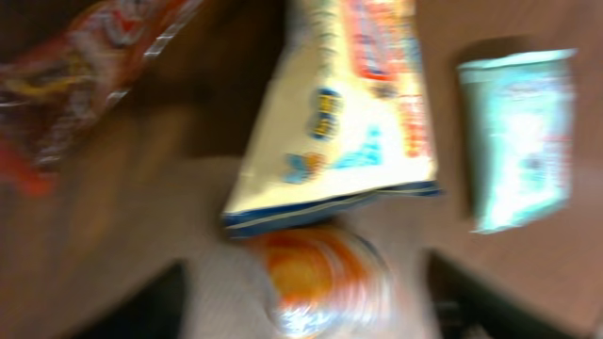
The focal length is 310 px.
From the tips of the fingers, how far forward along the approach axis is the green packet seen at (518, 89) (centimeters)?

14.7 centimeters.

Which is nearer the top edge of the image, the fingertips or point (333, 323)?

The fingertips.

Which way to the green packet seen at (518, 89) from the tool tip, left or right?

Right.

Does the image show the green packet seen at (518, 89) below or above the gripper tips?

Above.

